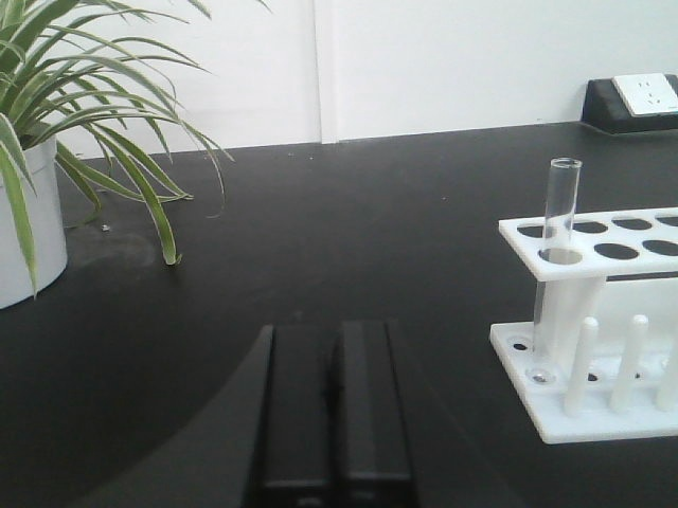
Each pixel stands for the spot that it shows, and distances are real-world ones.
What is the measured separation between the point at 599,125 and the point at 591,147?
10.3 cm

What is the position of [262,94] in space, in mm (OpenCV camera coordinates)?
(-101, -213, 820)

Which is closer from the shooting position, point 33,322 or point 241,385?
point 241,385

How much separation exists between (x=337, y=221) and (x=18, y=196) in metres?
0.310

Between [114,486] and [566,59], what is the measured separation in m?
0.941

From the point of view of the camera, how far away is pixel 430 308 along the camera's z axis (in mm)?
424

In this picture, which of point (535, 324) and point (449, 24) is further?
point (449, 24)

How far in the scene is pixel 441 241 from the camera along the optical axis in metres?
0.530

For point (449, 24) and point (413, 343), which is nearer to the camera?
point (413, 343)

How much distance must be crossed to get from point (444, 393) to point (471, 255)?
19.1 centimetres

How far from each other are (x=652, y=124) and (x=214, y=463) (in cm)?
92.9

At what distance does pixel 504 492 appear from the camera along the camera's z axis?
0.066m

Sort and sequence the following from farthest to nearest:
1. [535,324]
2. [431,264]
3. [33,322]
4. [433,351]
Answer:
[431,264] > [33,322] > [433,351] > [535,324]

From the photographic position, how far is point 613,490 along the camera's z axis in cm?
27.3

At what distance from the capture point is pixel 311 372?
0.322 feet

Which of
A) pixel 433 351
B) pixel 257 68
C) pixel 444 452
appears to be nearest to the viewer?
pixel 444 452

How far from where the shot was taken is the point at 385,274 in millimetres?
475

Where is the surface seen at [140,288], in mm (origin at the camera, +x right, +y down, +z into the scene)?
(-168, 52, 474)

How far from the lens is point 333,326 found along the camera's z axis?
1.342 ft

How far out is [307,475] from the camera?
0.247ft

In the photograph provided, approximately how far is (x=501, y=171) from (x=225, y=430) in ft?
2.223

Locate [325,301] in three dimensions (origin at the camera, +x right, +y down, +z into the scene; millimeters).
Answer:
(-1, 59, 441)

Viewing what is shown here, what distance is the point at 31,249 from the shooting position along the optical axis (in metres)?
0.391
